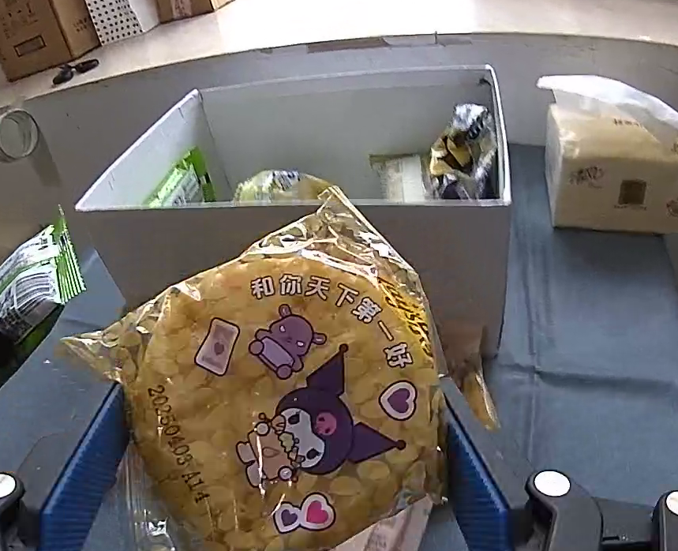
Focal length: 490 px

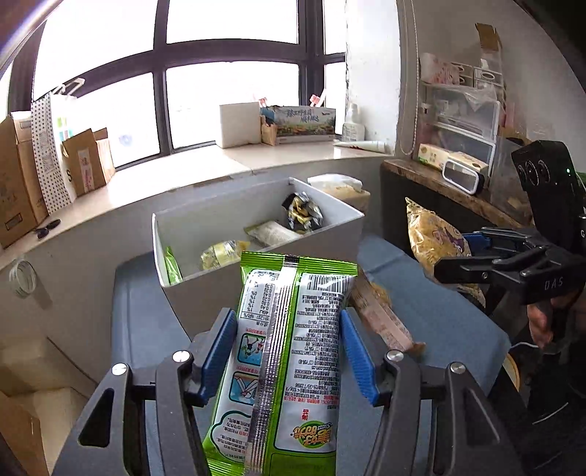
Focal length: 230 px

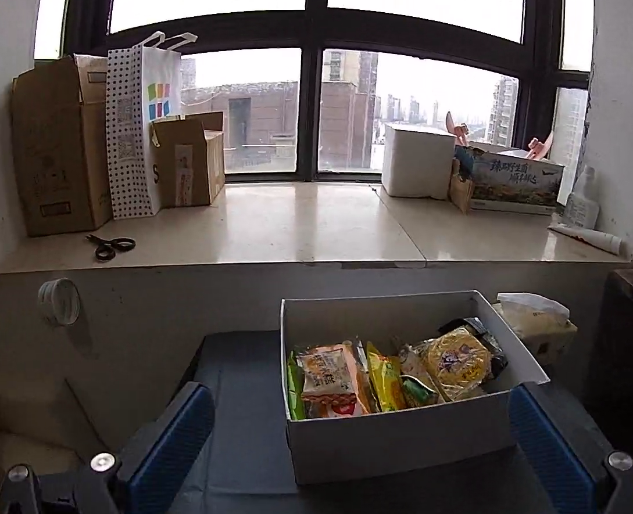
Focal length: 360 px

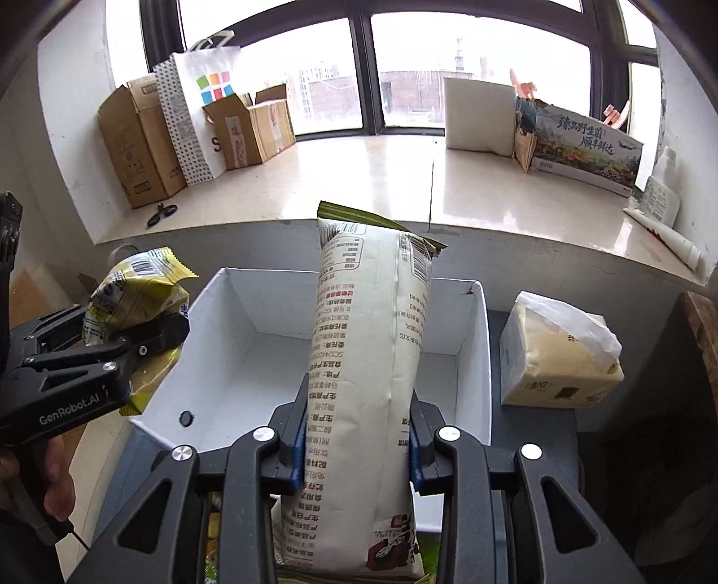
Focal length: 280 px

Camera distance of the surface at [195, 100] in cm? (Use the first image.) 44.3 cm
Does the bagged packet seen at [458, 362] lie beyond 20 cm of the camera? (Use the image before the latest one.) Yes
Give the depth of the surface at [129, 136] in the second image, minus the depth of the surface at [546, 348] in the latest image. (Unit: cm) 46.2 cm
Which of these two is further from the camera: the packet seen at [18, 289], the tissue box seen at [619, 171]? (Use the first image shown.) The tissue box
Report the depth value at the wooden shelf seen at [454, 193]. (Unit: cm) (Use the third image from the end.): 49.3 cm
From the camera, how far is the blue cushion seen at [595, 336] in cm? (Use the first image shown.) 30.1 cm
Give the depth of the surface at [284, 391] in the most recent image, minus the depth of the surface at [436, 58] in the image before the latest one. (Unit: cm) -60.4 cm
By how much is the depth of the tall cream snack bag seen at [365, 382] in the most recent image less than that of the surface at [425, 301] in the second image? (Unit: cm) 25.0 cm
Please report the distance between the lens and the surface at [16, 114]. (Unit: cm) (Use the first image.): 61.7 cm
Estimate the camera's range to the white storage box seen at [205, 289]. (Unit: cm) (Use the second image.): 22.5 cm
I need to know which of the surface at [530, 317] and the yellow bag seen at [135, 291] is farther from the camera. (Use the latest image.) The surface at [530, 317]
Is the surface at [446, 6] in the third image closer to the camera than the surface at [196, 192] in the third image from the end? No
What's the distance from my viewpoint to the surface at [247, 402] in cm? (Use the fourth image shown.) 30.5 cm
